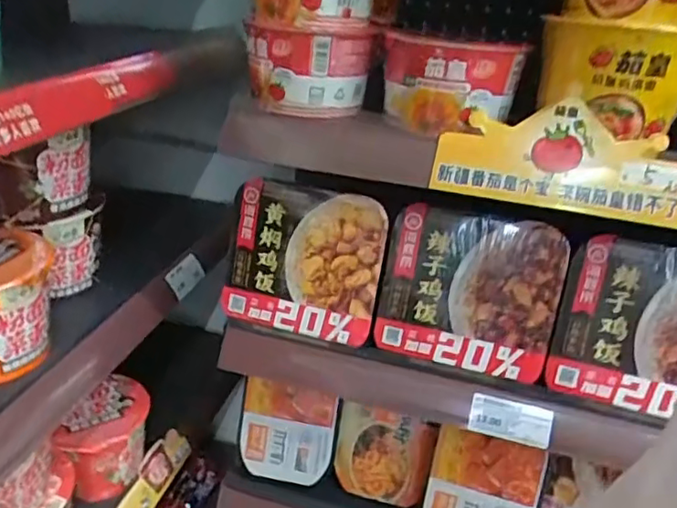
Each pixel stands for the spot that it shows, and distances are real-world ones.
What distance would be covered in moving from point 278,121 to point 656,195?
0.33m

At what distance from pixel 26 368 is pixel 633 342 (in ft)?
1.97

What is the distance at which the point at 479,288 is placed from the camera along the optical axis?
2.039ft

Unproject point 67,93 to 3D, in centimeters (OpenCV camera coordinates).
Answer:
(-24.6, -14.6, 53.1)

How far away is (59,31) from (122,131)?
201 mm

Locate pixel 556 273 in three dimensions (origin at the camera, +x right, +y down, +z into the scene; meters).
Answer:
(0.214, 0.019, 0.604)

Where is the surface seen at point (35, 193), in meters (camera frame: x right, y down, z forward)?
(-0.325, -0.065, 0.626)

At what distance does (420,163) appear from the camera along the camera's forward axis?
1.710 feet

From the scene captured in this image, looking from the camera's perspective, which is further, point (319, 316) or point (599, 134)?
point (319, 316)

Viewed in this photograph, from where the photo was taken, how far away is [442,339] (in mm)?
641

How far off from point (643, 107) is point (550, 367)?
0.27 meters

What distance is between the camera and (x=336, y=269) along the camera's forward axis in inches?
25.76

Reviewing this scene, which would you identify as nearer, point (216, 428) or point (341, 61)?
point (341, 61)

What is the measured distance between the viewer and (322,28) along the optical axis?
1.718ft

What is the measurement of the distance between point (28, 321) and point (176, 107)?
44.4 cm

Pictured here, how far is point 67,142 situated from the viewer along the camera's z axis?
0.62m

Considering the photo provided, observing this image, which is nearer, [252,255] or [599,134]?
[599,134]

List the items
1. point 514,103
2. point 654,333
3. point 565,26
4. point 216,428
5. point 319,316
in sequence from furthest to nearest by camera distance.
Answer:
1. point 216,428
2. point 319,316
3. point 654,333
4. point 514,103
5. point 565,26

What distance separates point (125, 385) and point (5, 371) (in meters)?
0.29

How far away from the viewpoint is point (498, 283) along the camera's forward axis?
0.62 metres

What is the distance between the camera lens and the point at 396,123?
539 millimetres

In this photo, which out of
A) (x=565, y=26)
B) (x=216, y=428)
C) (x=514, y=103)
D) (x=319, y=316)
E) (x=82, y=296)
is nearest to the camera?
(x=565, y=26)

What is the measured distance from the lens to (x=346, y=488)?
0.81 m
